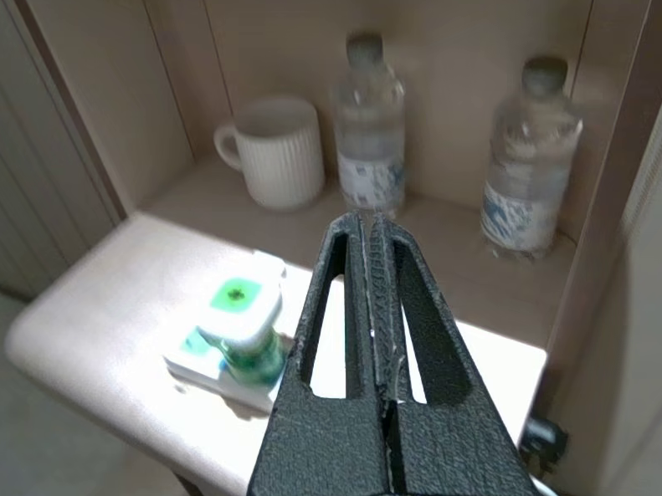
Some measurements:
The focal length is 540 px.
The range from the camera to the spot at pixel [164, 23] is 58.8 cm.
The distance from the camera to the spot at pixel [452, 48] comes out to 48.5 cm.
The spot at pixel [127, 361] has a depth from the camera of 47.3 cm.
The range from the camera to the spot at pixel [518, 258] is 51.6 cm.
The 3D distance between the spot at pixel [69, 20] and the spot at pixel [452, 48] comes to 34.6 cm.
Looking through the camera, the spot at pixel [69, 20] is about 48.3 cm away.
